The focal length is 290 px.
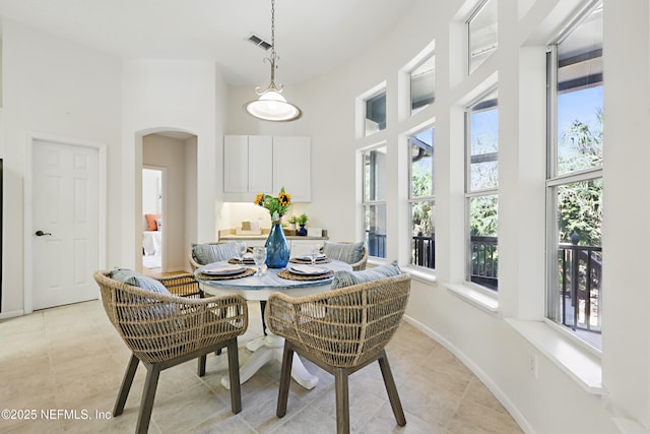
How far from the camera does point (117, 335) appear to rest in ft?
9.11

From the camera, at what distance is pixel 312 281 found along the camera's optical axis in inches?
68.5

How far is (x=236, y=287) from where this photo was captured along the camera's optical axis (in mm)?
1668

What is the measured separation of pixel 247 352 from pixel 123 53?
13.8ft

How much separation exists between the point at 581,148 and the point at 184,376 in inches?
110

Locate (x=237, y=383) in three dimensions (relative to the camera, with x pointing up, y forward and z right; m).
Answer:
(-0.96, 1.68, -0.51)

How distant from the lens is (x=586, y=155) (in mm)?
1423

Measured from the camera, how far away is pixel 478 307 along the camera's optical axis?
2031mm

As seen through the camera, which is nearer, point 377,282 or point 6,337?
point 377,282

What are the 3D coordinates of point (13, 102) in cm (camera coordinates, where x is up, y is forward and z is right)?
(130, 327, -352)

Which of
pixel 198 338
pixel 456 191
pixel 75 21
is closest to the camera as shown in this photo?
pixel 198 338

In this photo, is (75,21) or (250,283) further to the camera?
(75,21)

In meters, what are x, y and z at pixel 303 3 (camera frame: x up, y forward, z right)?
(2.21, 3.00, -0.23)

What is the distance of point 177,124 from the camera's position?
4102mm

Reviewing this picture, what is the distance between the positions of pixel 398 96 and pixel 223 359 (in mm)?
3135

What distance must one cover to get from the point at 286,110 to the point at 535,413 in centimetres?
261

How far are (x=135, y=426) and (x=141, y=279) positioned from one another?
84cm

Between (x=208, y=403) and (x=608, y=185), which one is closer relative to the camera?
(x=608, y=185)

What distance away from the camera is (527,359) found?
157 centimetres

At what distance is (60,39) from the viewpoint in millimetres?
3564

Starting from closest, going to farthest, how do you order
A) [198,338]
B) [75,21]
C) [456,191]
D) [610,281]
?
[610,281]
[198,338]
[456,191]
[75,21]

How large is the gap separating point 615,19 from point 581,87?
20.5 inches

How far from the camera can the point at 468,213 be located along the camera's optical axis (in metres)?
2.52
